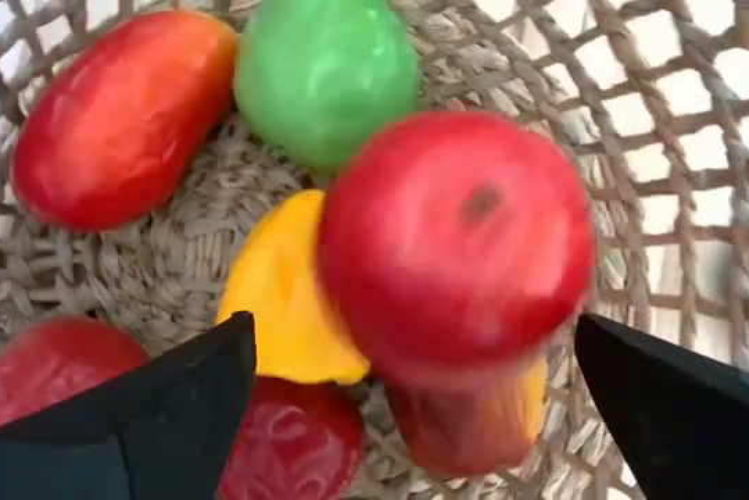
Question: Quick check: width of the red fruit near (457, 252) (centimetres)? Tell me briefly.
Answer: Looks like 7.8 cm.

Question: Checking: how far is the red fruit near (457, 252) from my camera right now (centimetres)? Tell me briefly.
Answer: 12.5 cm from the camera.

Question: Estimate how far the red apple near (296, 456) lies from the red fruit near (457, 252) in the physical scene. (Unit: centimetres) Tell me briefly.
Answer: Close to 11.3 cm.

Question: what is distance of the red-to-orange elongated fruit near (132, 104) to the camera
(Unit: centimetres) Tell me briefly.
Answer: Depth: 18.1 cm.

